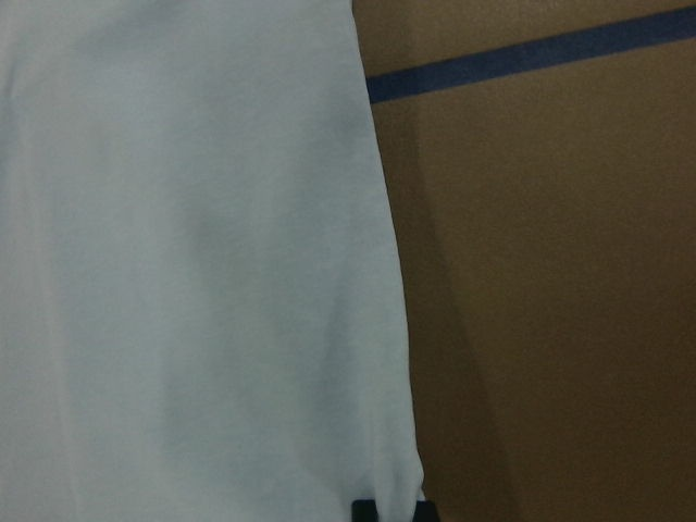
Along the camera's viewing axis, point (533, 50) is six inches out.
Point (23, 139) appears at a camera distance of eight inches.
Along the camera's viewing axis, point (521, 216) is six inches out.
Point (629, 233) has a depth from the camera of six inches.
Of point (644, 349) and point (236, 320), the one sitting further away is point (236, 320).
The straight-line distance between point (521, 216) and point (236, 320) is four inches.
The z-distance from the camera to point (497, 425) is six inches.
